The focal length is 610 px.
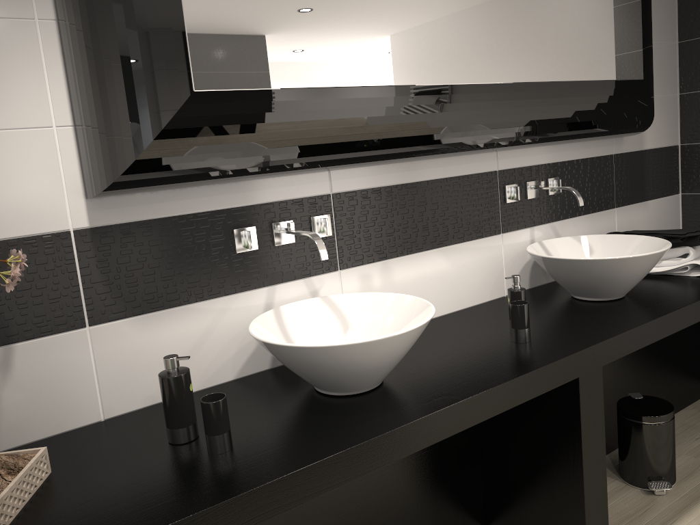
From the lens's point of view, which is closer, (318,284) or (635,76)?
(318,284)

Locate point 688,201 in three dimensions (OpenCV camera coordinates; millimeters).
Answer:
(1921, -234, 3442)

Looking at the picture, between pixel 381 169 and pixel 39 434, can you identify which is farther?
pixel 381 169

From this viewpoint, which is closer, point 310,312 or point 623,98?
point 310,312

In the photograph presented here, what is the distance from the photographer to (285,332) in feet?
6.35

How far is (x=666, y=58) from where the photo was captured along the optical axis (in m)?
3.30

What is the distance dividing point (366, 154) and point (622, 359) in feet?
5.81

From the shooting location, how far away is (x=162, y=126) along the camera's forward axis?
5.09ft

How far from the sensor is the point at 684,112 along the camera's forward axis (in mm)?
3379

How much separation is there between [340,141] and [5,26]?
0.95 metres

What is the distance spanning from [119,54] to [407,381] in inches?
47.3

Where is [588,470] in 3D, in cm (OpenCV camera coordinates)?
(79, 76, 201)

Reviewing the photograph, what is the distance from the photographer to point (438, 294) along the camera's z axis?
246 cm

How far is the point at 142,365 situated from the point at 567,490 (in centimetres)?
146

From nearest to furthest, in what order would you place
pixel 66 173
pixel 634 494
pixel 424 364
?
pixel 66 173, pixel 424 364, pixel 634 494

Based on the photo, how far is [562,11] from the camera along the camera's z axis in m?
2.39

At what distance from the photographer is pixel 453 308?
2.52 meters

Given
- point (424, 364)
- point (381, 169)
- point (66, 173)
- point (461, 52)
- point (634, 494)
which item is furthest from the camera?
point (634, 494)

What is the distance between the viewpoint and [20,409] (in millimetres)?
1632

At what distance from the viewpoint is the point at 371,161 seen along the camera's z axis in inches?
82.1

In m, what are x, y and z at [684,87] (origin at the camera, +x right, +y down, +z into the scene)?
(1.85, -0.86, 3.36)

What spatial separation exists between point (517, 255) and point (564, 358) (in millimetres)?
888

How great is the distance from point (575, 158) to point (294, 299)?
1.63m
